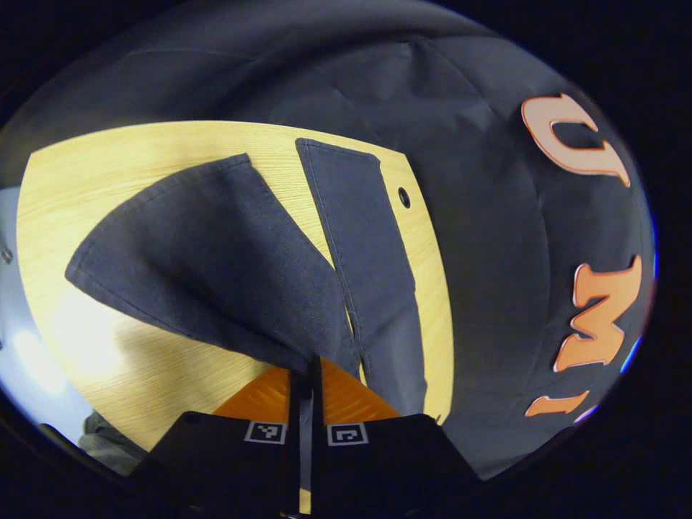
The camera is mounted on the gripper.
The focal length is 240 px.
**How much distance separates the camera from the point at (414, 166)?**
682 mm

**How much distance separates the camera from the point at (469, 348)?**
702 mm

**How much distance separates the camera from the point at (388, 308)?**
387 mm

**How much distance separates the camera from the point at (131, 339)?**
110 mm

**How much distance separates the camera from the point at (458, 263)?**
671 mm

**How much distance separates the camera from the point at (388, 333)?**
374 mm

